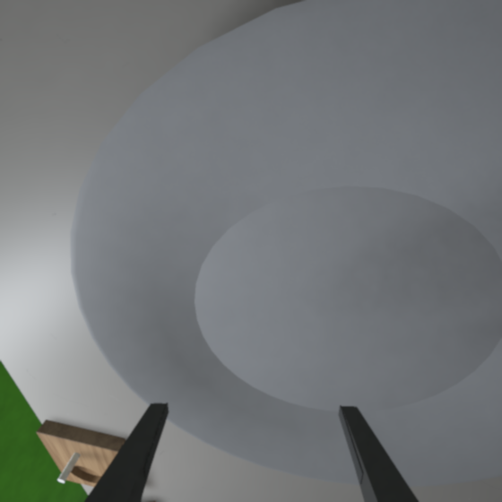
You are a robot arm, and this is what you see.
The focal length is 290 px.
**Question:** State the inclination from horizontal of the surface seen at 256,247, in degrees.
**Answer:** 0

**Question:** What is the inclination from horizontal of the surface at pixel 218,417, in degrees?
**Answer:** 21

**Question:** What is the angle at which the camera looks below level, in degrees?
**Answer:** 57

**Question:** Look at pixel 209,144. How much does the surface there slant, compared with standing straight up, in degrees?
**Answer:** 69

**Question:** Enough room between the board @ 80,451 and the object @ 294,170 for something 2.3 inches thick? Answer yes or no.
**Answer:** Yes

